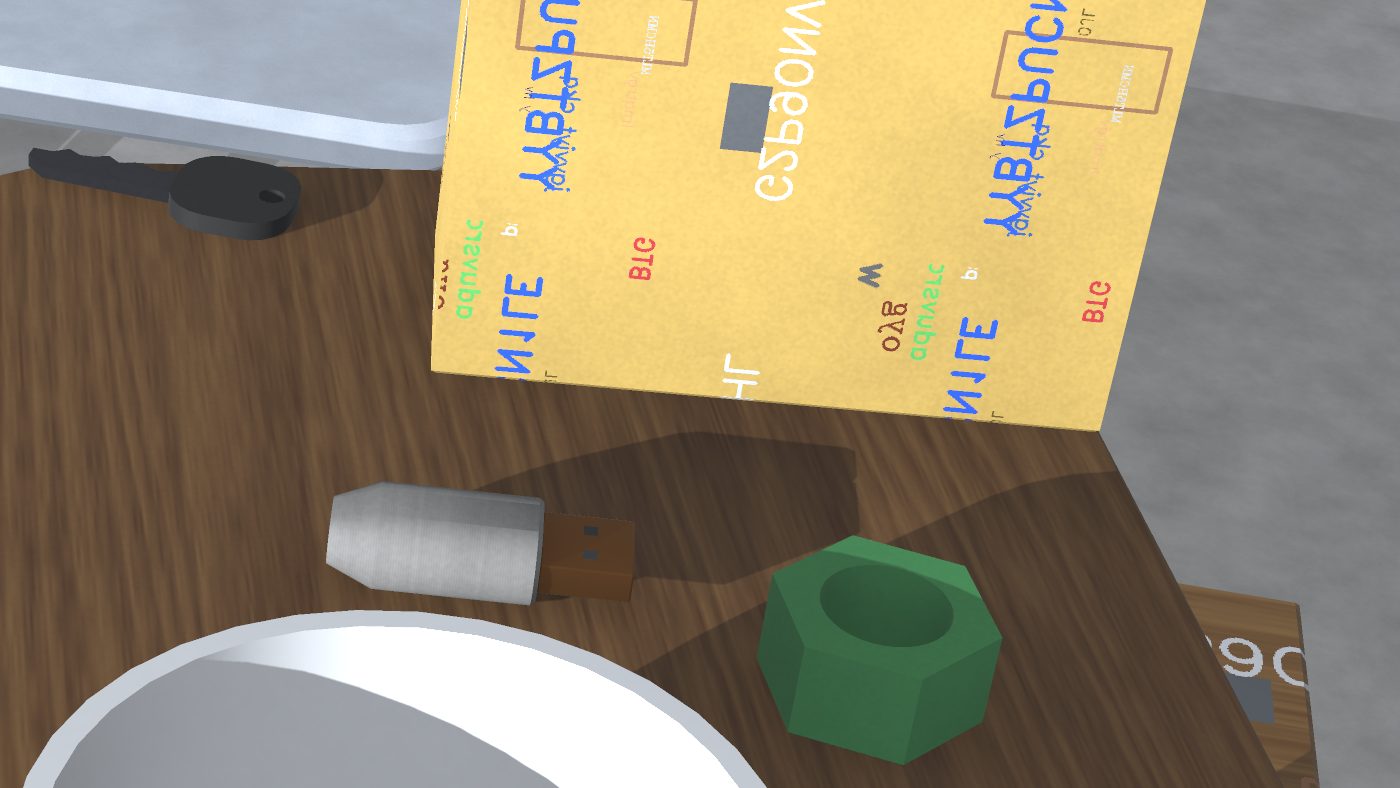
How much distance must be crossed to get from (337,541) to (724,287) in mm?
73

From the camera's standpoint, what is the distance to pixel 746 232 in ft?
1.485

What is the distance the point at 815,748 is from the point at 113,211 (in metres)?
0.149

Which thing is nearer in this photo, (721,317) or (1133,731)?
(1133,731)

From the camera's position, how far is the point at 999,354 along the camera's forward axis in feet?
1.527

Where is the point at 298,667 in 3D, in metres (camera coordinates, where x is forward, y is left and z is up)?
(0.372, 0.045, -0.031)

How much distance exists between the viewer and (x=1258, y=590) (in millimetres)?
2243

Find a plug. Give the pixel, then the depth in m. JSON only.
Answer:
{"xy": [476, 545], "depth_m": 0.414}

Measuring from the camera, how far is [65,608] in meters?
0.407

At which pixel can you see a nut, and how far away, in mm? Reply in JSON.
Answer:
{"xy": [872, 679], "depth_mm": 398}

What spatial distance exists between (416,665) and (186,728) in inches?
1.09

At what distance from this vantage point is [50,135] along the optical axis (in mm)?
2531

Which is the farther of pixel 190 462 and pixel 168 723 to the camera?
pixel 190 462

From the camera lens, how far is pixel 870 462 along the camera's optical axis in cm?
46.0

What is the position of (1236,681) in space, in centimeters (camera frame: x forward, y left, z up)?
(97.4, -15.9, -8.5)

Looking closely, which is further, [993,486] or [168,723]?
[993,486]

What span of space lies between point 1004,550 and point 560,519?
0.063 m

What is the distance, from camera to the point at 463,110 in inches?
17.32

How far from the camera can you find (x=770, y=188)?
44.9 centimetres
